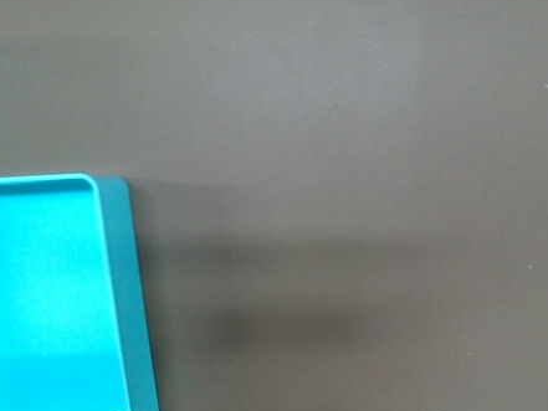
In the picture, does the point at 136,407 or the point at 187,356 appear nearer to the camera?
the point at 136,407

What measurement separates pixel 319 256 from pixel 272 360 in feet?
0.442

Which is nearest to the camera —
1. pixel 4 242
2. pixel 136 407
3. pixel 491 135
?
pixel 136 407

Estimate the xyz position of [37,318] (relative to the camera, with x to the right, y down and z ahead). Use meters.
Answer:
(-0.262, 0.127, 0.547)

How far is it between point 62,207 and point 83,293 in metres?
0.096

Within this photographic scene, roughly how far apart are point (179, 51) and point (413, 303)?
1.200 feet

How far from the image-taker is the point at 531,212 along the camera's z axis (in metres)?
0.508

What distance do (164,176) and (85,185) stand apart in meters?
0.082

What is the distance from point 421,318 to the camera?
52.9 centimetres

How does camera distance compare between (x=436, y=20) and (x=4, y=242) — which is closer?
(x=436, y=20)

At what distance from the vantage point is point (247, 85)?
1.662 feet

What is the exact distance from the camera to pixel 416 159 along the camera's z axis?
1.664 feet

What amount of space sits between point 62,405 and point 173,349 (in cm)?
14.8

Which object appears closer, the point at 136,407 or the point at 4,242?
the point at 136,407

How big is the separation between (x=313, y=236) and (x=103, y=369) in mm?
285

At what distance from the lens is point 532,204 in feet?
1.663

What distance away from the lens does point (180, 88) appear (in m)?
0.510

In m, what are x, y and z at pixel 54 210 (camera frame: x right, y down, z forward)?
(-0.232, 0.006, 0.530)

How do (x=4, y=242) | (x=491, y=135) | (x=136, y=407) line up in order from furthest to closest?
(x=4, y=242)
(x=491, y=135)
(x=136, y=407)

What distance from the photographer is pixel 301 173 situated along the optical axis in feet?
1.691

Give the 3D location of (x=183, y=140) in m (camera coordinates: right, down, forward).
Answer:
(-0.093, -0.066, 0.517)

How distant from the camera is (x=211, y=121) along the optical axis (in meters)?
0.513

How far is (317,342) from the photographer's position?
0.539 m
